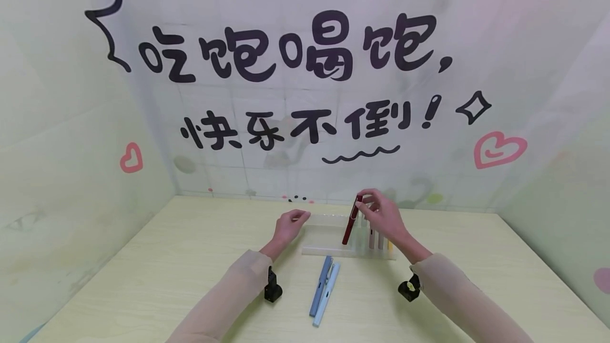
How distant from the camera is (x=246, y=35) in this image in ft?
1.44

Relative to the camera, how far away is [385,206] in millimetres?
434

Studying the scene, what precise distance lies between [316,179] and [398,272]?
0.33m

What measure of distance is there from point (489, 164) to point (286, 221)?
0.55 m

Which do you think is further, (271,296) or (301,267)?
(301,267)

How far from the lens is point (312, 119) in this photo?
0.54 m

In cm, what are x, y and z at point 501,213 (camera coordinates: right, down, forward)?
(55.5, 14.3, 67.2)

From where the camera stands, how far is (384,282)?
0.48m

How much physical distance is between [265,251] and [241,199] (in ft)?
1.03

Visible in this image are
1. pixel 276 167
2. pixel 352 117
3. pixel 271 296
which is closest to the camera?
pixel 271 296

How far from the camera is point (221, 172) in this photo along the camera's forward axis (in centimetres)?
65.8

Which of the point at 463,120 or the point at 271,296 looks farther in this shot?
the point at 463,120

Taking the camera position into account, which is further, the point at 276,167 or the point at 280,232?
the point at 276,167

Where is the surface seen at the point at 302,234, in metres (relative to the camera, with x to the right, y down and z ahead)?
(-0.029, 0.187, 0.600)

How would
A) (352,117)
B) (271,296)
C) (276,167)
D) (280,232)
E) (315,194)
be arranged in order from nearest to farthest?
(271,296)
(280,232)
(352,117)
(276,167)
(315,194)

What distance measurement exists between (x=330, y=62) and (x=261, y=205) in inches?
18.37

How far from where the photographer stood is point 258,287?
1.275ft

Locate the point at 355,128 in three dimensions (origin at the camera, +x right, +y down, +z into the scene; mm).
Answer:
(103, -111, 554)

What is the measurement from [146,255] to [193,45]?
52.0cm

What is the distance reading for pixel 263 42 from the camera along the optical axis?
0.45 m

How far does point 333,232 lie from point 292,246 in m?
0.11

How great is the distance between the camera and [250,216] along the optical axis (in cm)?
63.4

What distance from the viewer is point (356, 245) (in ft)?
1.78
